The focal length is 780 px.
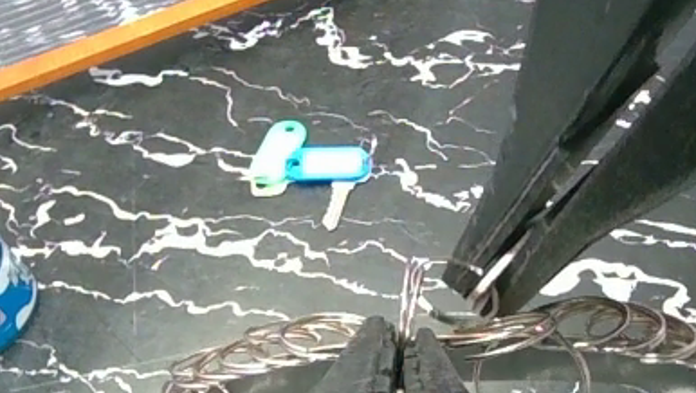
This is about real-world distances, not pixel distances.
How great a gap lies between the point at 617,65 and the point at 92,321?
1.139 ft

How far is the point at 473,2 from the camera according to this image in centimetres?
51.3

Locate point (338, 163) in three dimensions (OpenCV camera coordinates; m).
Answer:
(-0.005, -0.018, 0.439)

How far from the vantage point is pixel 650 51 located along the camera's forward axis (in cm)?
11.8

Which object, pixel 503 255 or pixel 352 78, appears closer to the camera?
pixel 503 255

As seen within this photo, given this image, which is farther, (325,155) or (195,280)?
(325,155)

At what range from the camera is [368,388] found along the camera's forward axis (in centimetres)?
10.5

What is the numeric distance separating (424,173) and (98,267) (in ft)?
0.600

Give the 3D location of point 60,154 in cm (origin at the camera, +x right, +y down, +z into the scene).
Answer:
(-17.0, -2.4, 48.1)

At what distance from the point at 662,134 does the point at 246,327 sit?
30.4cm

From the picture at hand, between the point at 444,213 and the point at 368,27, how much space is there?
157 millimetres

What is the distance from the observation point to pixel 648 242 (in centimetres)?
38.7

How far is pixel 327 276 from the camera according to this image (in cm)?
40.2

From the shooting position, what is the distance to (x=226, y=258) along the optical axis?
16.44 inches

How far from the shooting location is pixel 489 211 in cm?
14.7

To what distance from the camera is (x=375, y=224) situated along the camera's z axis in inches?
16.42

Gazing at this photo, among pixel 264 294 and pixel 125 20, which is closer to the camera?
pixel 264 294

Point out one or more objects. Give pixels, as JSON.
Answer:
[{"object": "keyring", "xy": [635, 330]}]
